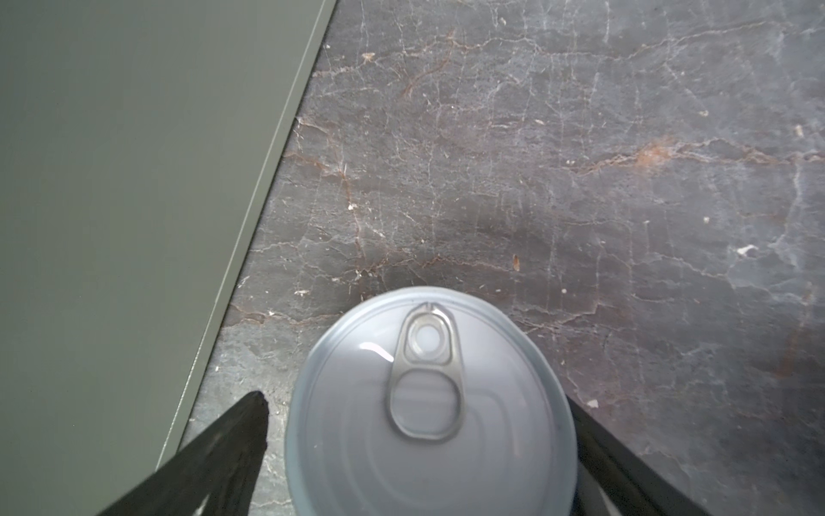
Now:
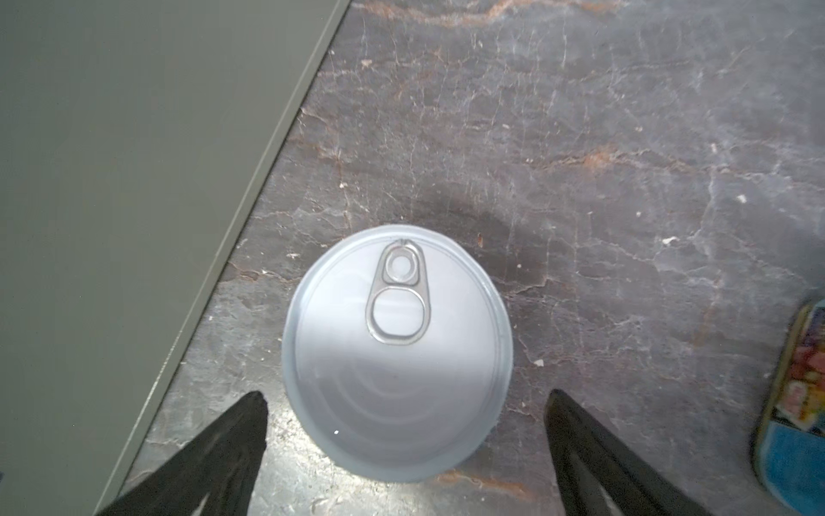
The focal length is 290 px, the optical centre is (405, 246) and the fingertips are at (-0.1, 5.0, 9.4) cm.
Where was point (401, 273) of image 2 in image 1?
[428, 348]
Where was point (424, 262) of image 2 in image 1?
[457, 334]
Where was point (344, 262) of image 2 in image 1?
[358, 331]
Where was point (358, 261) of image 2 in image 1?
[375, 331]
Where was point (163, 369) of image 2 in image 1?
[173, 424]
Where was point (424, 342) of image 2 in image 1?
[459, 439]
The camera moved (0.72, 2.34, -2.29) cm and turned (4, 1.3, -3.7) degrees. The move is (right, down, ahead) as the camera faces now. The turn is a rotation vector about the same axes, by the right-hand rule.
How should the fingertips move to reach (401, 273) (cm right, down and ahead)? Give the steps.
Same point in image 1: (428, 348)
Lens distortion: small
With the camera's turn undone = (428, 348) rotated by (-4, -1.3, 3.7) degrees = (414, 372)
Shift in y = 372 - 273 = 99 px
Pixels from centre = 372 - 246 = 126 px
Depth = (focal length * move down - pixels from centre * move ahead) / shift = (290 * 2.34 - 126 * (-2.29)) / 99 = (678.6 - (-288.54)) / 99 = 967.14 / 99 = 9.8 cm
Right of the camera = (x - centre x) * depth / focal length = (401 - 405) * 9.8 / 290 = -0.1 cm
Down from the camera = (y - centre y) * depth / focal length = (273 - 246) * 9.8 / 290 = 0.9 cm
From the fingertips = (right, down, depth) - fingertips = (-0.1, 0.9, 9.8) - (-0.1, 5.0, 9.4) = (0.0, -4.1, 0.4) cm
Between the fingers? no
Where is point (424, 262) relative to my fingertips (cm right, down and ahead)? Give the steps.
Same point in image 1: (457, 334)
Lens distortion: small
With the camera's turn undone = (457, 334) rotated by (-4, -1.3, 3.7) degrees = (445, 359)
Shift in y = 359 - 262 = 97 px
Pixels from centre = 359 - 246 = 113 px
Depth = (focal length * move down - pixels from centre * move ahead) / shift = (290 * 2.34 - 113 * (-2.29)) / 97 = (678.6 - (-258.77)) / 97 = 937.37 / 97 = 9.7 cm
Right of the camera = (x - centre x) * depth / focal length = (424 - 405) * 9.7 / 290 = 0.6 cm
Down from the camera = (y - centre y) * depth / focal length = (262 - 246) * 9.7 / 290 = 0.5 cm
From the fingertips = (right, down, depth) - fingertips = (0.6, 0.5, 9.7) - (-0.1, 5.0, 9.4) = (0.7, -4.5, 0.3) cm
Between the fingers? no
